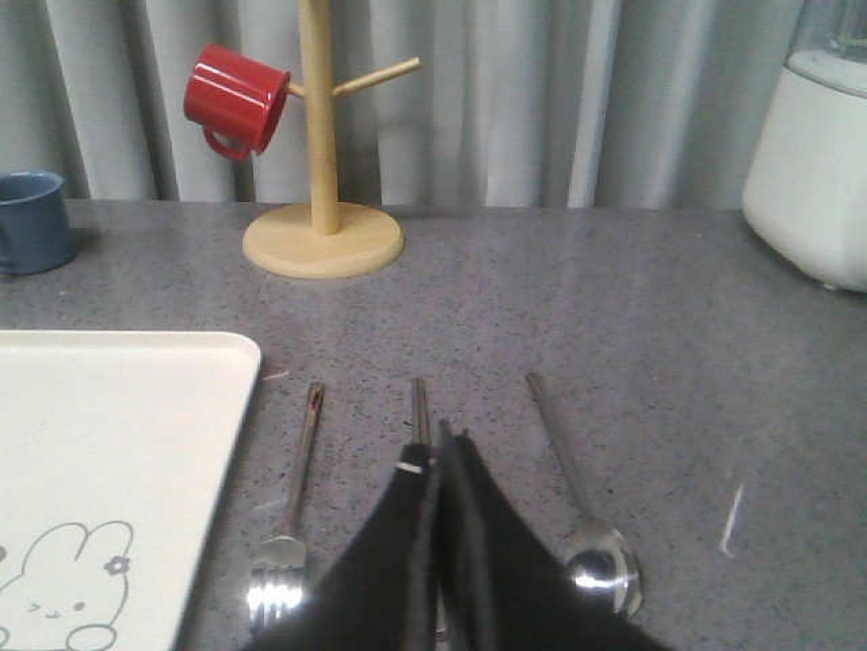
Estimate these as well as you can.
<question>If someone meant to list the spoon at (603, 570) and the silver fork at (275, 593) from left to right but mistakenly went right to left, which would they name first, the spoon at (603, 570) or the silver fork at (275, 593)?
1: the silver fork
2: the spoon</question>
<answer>2</answer>
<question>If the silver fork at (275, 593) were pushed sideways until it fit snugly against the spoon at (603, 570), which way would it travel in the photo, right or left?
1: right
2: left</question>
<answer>1</answer>
